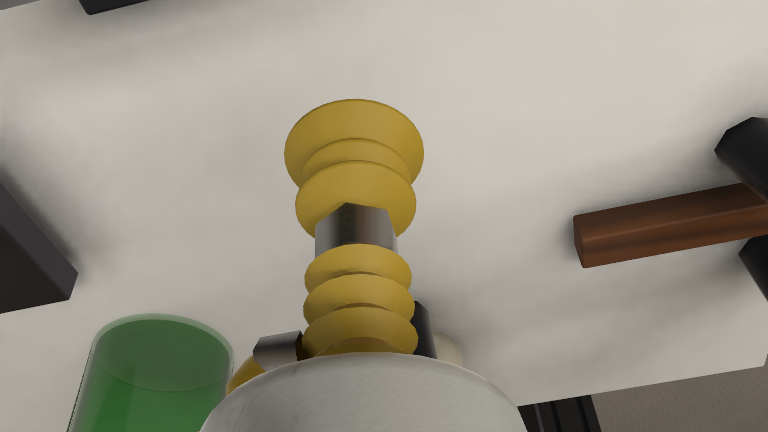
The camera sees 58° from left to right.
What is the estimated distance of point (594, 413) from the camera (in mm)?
1096

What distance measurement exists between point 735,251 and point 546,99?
0.195 meters

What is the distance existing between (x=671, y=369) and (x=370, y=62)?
1.241 feet

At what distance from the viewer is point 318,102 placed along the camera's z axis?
0.356m

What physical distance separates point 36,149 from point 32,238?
0.167ft

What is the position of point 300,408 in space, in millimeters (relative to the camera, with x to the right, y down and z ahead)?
(-8, 19, 68)

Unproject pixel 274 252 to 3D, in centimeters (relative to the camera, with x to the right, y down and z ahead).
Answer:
(-6.9, 2.3, 43.5)

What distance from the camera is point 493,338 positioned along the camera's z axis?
0.514 metres

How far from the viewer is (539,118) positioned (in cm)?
37.1

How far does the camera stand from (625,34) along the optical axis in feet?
1.107

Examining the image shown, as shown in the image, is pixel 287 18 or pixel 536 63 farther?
pixel 536 63

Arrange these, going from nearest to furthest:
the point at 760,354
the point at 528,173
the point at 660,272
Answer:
the point at 528,173
the point at 660,272
the point at 760,354

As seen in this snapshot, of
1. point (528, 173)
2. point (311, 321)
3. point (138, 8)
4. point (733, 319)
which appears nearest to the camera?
point (311, 321)

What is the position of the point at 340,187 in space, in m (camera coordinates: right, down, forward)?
(-0.007, -0.004, 0.109)

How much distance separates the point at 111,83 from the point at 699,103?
11.95 inches

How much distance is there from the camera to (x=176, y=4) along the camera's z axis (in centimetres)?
31.4

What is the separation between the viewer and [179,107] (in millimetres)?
354

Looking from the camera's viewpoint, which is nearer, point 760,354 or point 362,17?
point 362,17

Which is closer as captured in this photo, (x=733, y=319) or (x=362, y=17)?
(x=362, y=17)

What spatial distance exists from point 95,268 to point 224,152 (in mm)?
131

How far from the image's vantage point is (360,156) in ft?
0.369

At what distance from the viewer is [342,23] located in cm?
32.5

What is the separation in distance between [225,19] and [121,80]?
6.4 centimetres
